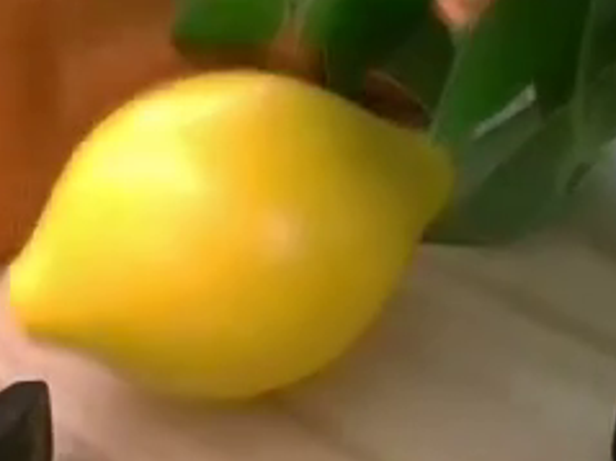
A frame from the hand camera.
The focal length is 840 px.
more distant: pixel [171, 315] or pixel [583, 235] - pixel [583, 235]
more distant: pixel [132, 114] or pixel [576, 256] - pixel [576, 256]
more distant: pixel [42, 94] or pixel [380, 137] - pixel [42, 94]
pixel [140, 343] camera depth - 10.0 cm
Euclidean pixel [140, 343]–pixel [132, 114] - 3.0 cm
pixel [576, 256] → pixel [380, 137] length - 5.3 cm
